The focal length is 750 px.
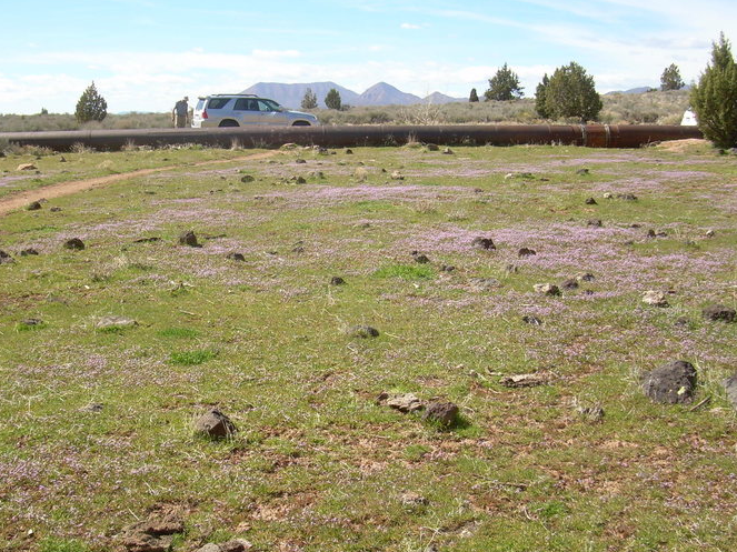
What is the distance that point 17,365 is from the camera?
7.17 metres

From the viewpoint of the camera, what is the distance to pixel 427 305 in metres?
9.22

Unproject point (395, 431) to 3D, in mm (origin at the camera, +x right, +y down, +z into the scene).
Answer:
(207, 1212, 5867)

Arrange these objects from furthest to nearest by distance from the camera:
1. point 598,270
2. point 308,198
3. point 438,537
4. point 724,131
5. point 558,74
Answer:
1. point 558,74
2. point 724,131
3. point 308,198
4. point 598,270
5. point 438,537

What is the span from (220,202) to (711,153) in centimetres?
1885

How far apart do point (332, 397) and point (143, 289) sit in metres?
4.66

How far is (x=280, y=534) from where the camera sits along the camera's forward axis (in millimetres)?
4463

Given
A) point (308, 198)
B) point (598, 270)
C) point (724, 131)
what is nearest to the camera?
point (598, 270)

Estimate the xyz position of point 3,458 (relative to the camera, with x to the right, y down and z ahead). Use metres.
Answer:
(-2.57, 1.28, 5.24)

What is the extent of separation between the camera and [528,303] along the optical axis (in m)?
9.15

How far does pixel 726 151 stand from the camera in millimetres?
27544

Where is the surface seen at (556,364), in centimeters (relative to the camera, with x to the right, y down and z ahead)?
(179, 85, 721)

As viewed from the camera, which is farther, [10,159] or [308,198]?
[10,159]

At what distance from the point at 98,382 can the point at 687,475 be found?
4.89 metres

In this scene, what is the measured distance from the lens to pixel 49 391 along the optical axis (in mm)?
6477

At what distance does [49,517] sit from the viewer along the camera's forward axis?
4.54m

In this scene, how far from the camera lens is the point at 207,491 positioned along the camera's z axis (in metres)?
4.91

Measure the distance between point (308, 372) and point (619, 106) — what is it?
69539 mm

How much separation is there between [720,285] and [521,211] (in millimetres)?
6572

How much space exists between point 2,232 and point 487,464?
12481 mm

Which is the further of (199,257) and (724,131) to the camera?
(724,131)

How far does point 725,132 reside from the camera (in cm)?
2820
